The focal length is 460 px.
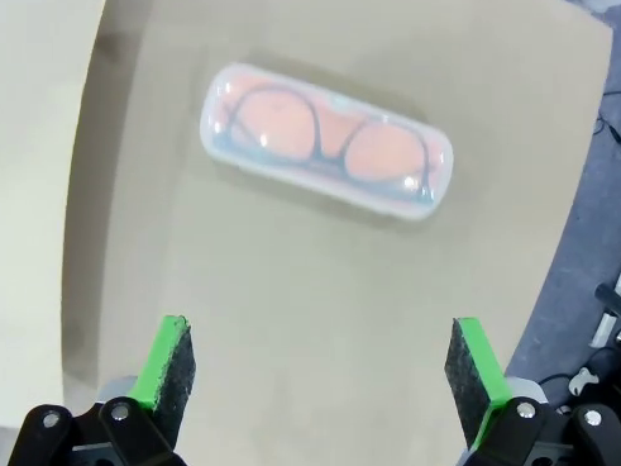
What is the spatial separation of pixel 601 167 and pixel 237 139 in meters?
1.226

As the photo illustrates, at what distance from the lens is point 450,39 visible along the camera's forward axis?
28.2 cm

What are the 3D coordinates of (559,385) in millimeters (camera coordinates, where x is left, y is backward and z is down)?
(-834, -1332, 525)

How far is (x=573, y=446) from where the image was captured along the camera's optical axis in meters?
0.080

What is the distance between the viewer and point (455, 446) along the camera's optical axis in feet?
1.262

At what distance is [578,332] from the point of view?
50.30 inches

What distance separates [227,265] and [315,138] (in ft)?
0.361

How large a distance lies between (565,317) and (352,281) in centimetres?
122.6

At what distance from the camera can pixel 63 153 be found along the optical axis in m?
0.248

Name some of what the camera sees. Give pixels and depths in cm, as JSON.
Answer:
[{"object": "pink case", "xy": [326, 160], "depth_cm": 29.7}]

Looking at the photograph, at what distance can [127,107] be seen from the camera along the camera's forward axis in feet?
0.959

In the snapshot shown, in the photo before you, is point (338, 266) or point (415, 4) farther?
point (338, 266)

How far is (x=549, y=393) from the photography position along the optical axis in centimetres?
133.7

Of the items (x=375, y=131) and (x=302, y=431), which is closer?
(x=375, y=131)

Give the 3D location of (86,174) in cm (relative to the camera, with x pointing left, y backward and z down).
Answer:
(16.3, -30.4, -4.1)

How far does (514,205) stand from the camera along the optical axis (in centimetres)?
31.6

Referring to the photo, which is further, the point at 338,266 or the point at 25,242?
the point at 338,266

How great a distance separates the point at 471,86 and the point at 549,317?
1.205 m
